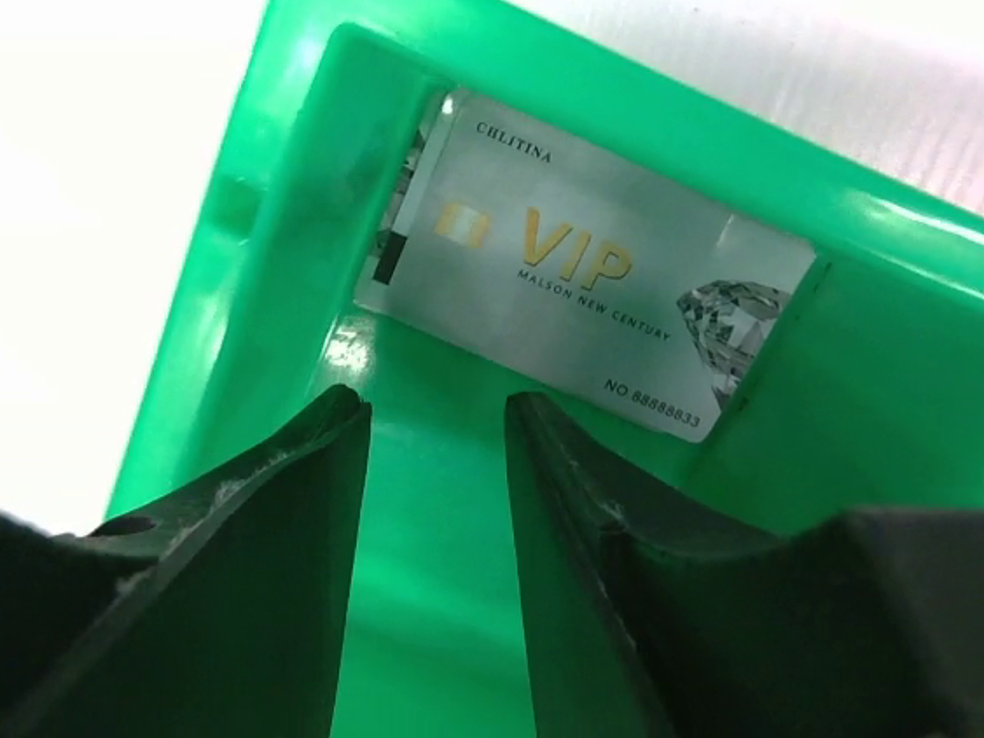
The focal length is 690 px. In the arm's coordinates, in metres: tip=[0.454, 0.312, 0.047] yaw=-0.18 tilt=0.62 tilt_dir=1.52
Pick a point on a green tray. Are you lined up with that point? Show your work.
Green tray: pixel (867, 401)
Where the gripper would land if lowered straight down: (445, 362)
Error right in the image ≈ 0.095 m
Error up in the image ≈ -0.001 m
Image right, in the arm's axes = (cos(yaw), sin(yaw)) = (cos(-0.18), sin(-0.18)) = (0.984, -0.179)
Image up, in the arm's axes = (-sin(yaw), cos(yaw)) = (0.179, 0.984)
Move = error right × image right + error up × image up = 0.095 × (0.984, -0.179) + (-0.001) × (0.179, 0.984) = (0.093, -0.018) m
New position = tip + move = (0.454, 0.312) + (0.093, -0.018) = (0.547, 0.294) m
Length of the move = √(0.093² + (-0.018)²) = 0.095 m
Lined up (within 0.02 m)? 0.095 ≥ 0.02, so no
